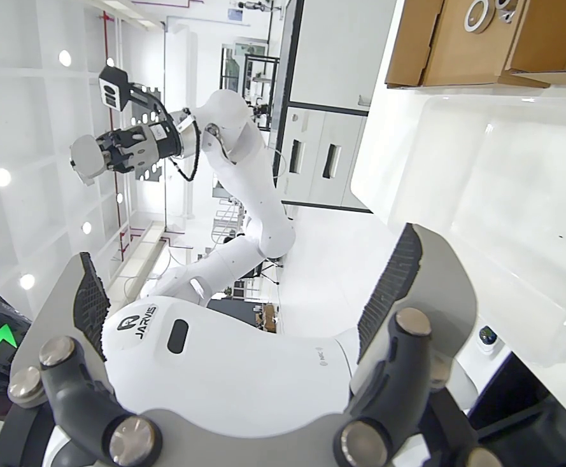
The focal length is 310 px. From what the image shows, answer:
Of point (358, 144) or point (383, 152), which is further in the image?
point (358, 144)

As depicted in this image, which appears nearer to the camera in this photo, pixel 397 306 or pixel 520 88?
pixel 397 306

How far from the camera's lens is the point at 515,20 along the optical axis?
331mm

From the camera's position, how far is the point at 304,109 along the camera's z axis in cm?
104.4

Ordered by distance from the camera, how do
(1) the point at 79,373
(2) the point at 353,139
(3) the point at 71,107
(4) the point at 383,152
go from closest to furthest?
(1) the point at 79,373 < (4) the point at 383,152 < (2) the point at 353,139 < (3) the point at 71,107

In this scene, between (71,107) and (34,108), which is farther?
(71,107)

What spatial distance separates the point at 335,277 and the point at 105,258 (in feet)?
16.729

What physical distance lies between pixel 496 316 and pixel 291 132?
839mm

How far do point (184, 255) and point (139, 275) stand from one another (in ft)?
3.411

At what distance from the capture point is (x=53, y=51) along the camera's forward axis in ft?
13.748

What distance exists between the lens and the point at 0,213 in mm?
3511

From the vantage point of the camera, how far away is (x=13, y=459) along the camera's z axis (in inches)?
2.25

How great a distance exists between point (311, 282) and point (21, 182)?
4179 millimetres

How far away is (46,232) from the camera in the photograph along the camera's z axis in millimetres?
4368

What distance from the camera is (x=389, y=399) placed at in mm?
63

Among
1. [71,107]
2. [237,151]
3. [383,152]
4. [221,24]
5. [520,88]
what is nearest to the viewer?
[520,88]

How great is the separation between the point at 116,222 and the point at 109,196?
66.0 centimetres

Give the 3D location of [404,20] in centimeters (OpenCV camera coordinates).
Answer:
(22.9, -40.7, 59.2)

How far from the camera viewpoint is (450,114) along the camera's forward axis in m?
0.446

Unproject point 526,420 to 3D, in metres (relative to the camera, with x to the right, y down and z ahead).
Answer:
(0.571, 0.439, 0.725)

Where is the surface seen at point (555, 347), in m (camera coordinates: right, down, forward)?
(0.281, 0.118, 0.324)

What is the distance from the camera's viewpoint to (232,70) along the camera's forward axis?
5.692 m

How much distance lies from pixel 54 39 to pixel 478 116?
5.966 m
